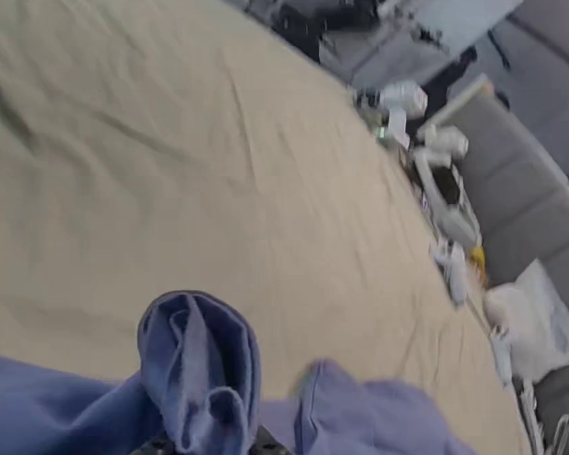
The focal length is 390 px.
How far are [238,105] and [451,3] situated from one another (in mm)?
3300

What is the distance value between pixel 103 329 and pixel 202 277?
0.082 metres

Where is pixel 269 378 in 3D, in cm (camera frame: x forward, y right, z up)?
(23.1, -0.7, -9.5)

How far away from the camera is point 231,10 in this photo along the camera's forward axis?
827 mm

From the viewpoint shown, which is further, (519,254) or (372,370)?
(519,254)

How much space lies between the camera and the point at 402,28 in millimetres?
2454

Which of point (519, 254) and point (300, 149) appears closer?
point (300, 149)

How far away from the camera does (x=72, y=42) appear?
0.969 feet

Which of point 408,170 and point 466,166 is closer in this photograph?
point 408,170

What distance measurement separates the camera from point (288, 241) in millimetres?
347

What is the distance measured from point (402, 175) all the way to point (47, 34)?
31.75 inches

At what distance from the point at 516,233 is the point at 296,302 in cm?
90.9

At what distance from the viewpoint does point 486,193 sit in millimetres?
1057

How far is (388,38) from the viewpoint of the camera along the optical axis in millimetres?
3332

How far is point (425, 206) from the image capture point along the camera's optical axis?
0.877 metres

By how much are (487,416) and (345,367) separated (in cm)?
36.4

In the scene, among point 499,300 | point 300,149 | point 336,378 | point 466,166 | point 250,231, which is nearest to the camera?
point 336,378

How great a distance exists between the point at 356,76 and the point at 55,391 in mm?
3793

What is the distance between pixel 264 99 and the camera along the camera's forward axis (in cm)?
53.7

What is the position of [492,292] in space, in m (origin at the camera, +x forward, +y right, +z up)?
(0.831, 0.498, -0.141)

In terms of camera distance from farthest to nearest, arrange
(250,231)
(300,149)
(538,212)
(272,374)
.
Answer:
(538,212), (300,149), (250,231), (272,374)

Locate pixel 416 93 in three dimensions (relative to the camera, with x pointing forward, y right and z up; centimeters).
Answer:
(96.9, 36.1, 36.1)

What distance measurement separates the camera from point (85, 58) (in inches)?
11.61
